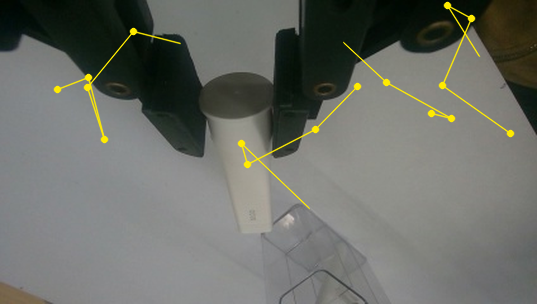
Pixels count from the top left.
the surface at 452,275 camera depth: 35.2cm
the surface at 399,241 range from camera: 32.0cm
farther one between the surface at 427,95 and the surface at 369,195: The surface at 369,195
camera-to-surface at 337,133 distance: 25.6cm
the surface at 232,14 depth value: 20.7cm
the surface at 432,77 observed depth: 24.0cm
